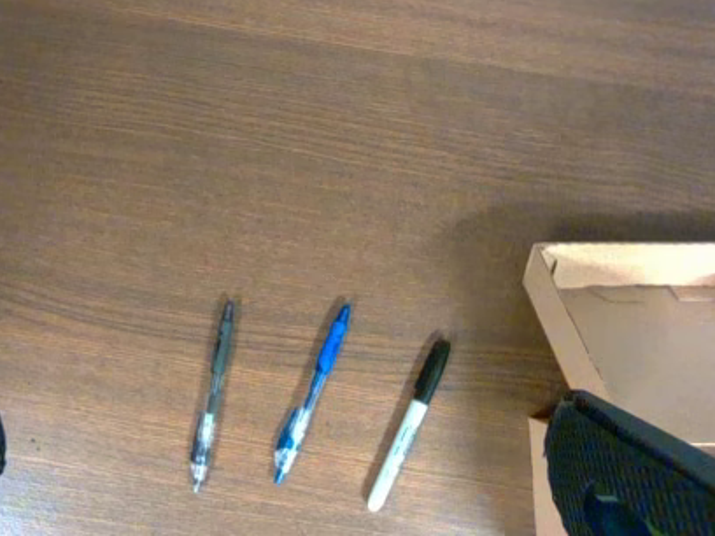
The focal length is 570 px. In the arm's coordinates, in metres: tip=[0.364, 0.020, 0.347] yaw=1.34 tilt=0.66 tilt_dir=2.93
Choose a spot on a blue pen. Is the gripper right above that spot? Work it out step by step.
Blue pen: pixel (293, 433)
Going straight down, the gripper lands at: (284, 355)
Error right in the image ≈ 0.007 m
Error up in the image ≈ -0.058 m
Image right, in the arm's axes = (cos(yaw), sin(yaw)) = (cos(1.34), sin(1.34)) = (0.229, 0.973)
Image up, in the arm's axes = (-sin(yaw), cos(yaw)) = (-0.973, 0.229)
Move = error right * image right + error up * image up = 0.007 * (0.229, 0.973) + (-0.058) * (-0.973, 0.229) = (0.058, -0.006) m
Target = tip + move = (0.364, 0.020) + (0.058, -0.006) = (0.422, 0.014) m
Distance to move = sqrt(0.058^2 + (-0.006)^2) = 0.058 m
Lined up (within 0.02 m)? 0.058 >= 0.02, so no
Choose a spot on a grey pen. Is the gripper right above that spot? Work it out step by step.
Grey pen: pixel (207, 419)
Going straight down, the gripper lands at: (284, 355)
Error right in the image ≈ -0.058 m
Error up in the image ≈ -0.049 m
Image right, in the arm's axes = (cos(yaw), sin(yaw)) = (cos(1.34), sin(1.34)) = (0.229, 0.973)
Image up, in the arm's axes = (-sin(yaw), cos(yaw)) = (-0.973, 0.229)
Move = error right * image right + error up * image up = -0.058 * (0.229, 0.973) + (-0.049) * (-0.973, 0.229) = (0.034, -0.068) m
Target = tip + move = (0.364, 0.020) + (0.034, -0.068) = (0.398, -0.048) m
Distance to move = sqrt(0.034^2 + (-0.068)^2) = 0.076 m
Lined up (within 0.02 m)? 0.076 >= 0.02, so no
